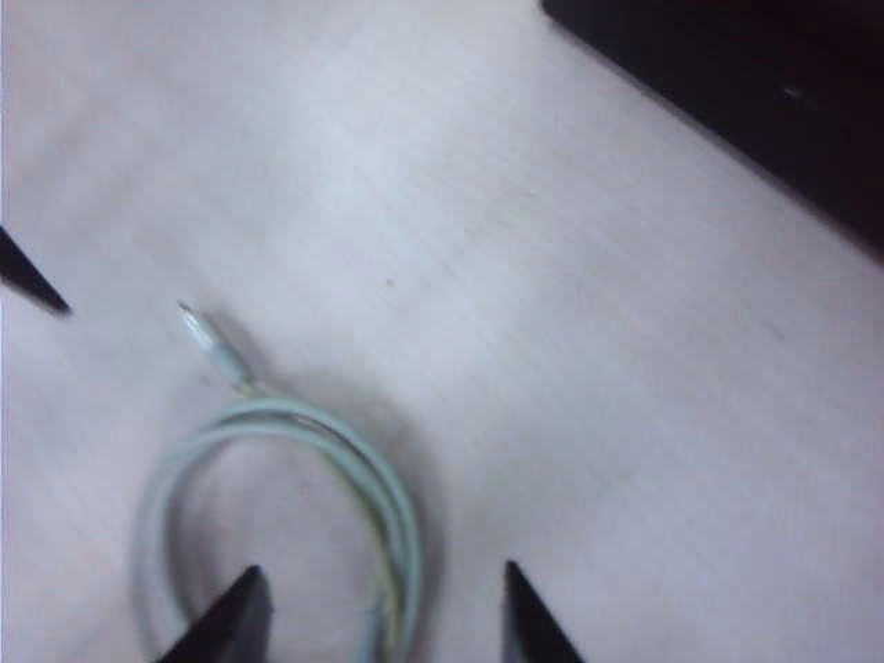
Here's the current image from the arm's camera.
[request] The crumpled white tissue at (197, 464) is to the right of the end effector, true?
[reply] Not in the image
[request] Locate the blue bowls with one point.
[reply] Blue bowls not visible
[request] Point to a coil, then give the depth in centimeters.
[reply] (276, 511), 16.9 centimeters
